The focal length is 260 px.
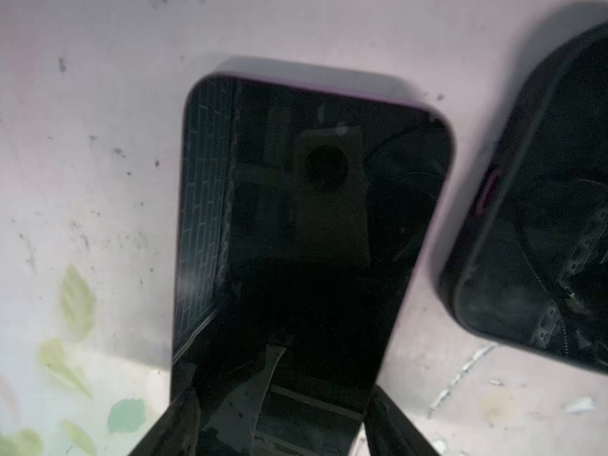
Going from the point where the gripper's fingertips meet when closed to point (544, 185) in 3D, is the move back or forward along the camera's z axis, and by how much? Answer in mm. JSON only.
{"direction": "back", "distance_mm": 19}

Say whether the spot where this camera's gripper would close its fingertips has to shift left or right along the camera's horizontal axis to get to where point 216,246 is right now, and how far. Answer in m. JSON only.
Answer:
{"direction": "left", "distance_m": 0.021}

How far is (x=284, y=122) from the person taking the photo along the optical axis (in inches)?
3.07

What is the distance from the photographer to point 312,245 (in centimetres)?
8.5

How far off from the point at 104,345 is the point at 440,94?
0.482 ft

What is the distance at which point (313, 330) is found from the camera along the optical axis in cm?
9.0

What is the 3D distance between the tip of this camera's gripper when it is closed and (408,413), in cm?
5.1

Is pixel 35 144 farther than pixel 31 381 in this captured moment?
No

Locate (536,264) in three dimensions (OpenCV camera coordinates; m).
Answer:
(0.061, 0.009, 0.074)

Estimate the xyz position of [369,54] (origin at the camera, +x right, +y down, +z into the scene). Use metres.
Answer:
(0.017, -0.043, 0.074)

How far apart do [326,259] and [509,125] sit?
0.059 metres

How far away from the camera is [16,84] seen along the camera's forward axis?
0.079 m

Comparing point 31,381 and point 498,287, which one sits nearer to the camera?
point 498,287

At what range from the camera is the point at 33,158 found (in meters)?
0.084

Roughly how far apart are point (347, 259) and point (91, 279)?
0.099 meters

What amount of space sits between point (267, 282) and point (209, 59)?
0.219 ft

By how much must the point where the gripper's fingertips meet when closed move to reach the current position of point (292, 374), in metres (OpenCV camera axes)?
(0.005, -0.007, 0.003)

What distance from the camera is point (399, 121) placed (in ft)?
0.249

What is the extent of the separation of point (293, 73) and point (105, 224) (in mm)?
81

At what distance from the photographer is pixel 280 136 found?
79mm

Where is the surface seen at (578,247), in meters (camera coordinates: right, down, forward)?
(0.069, 0.005, 0.072)

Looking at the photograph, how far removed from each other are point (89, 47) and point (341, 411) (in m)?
0.142

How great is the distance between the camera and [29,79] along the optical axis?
7.9 centimetres

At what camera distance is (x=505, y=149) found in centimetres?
7.3
